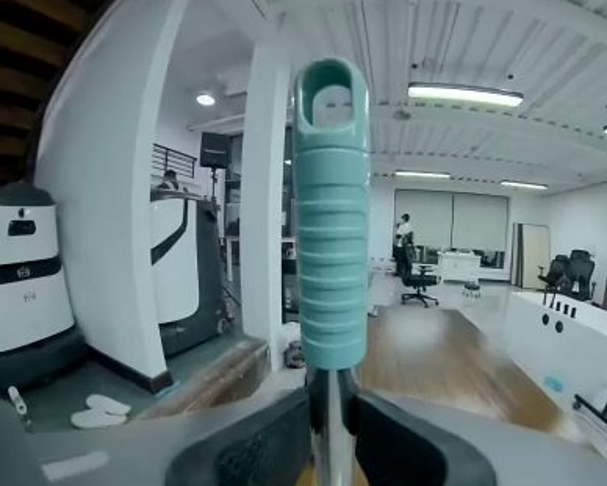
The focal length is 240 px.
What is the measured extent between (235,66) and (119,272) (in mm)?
6628

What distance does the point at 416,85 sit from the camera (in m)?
1.88

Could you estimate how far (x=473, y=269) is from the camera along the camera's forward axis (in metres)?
4.79

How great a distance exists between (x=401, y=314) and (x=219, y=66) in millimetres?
7215

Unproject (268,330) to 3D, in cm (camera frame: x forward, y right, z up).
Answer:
(169.7, -27.6, -65.2)

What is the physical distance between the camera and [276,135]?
169.5 cm

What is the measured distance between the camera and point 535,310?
1533 millimetres

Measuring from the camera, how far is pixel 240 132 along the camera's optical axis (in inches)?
313.85

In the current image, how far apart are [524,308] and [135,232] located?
315.8 centimetres

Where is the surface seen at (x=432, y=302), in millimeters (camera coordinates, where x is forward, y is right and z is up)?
(3543, 2193, -991)

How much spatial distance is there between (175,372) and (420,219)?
19.261ft

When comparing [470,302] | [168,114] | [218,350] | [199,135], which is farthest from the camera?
[199,135]

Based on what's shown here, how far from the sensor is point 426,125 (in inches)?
125.50

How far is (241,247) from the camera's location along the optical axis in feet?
5.71

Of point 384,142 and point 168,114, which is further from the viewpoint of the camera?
point 168,114

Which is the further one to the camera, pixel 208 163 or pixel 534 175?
pixel 534 175

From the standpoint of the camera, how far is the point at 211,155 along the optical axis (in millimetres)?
2170

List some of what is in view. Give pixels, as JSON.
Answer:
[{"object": "teal ribbed grip", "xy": [332, 211]}]
